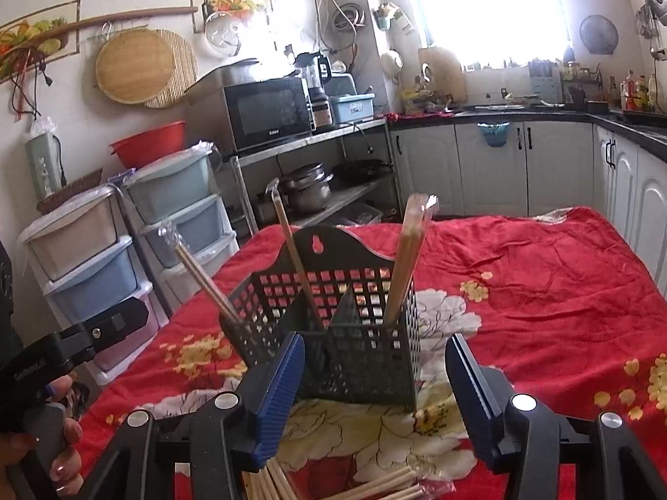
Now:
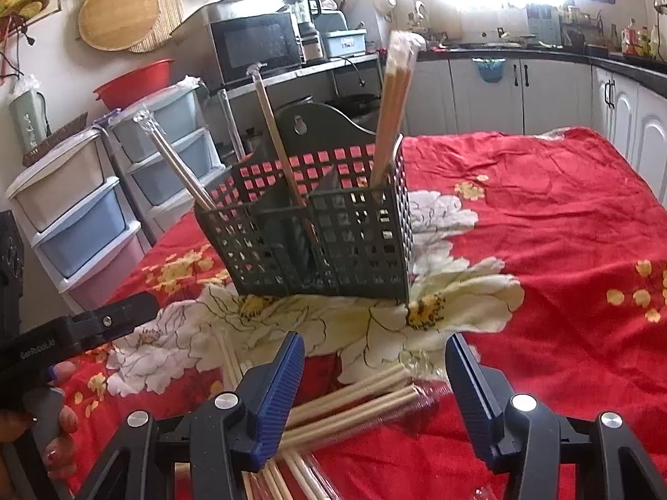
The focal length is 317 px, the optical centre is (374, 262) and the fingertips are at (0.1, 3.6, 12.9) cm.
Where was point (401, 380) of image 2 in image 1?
[409, 480]
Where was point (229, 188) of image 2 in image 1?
[250, 295]
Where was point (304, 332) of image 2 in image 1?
[323, 434]
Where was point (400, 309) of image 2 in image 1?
[408, 418]
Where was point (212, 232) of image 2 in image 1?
[236, 339]
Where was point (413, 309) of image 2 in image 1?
[419, 418]
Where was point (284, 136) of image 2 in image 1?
[302, 252]
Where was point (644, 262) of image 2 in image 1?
[632, 361]
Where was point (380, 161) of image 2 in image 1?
[394, 301]
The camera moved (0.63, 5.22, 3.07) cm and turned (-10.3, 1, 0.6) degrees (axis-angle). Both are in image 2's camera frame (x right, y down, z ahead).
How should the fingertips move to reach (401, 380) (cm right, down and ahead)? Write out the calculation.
In image 1: (409, 480)
Lens distortion: too large to triangulate
Estimated depth ≈ 20.1 cm
Right of the camera ≈ 1.8 cm
Down from the camera ≈ 7.9 cm
From the fingertips = (right, down, depth) - fingertips = (1.8, 7.9, 20.1) - (0.1, 3.6, 12.9) = (1.7, 4.3, 7.2) cm
Between the fingers? no
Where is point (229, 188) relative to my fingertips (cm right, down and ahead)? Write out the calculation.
In image 1: (250, 295)
Lens distortion: too large to triangulate
Estimated depth ≈ 28.2 cm
Right of the camera ≈ -14.3 cm
Down from the camera ≈ -7.3 cm
From the fingertips = (right, down, depth) - fingertips = (-14.3, -7.3, 28.2) - (0.1, 3.6, 12.9) = (-14.4, -10.9, 15.3) cm
Between the fingers? no
